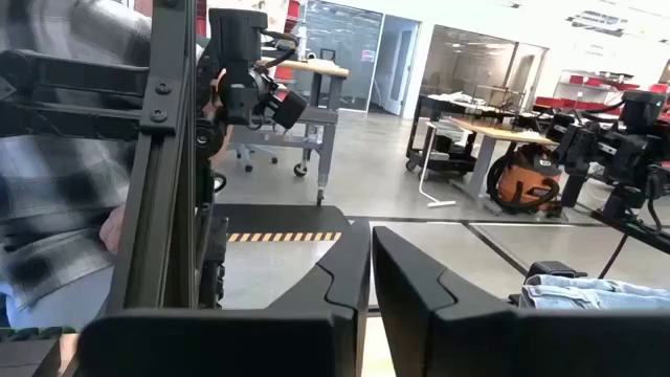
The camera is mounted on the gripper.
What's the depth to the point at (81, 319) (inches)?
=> 11.7 in or so.
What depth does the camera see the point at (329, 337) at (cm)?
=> I'd say 3.5 cm.
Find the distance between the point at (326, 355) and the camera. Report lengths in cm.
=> Roughly 3.5 cm.
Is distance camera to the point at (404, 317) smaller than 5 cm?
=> Nope
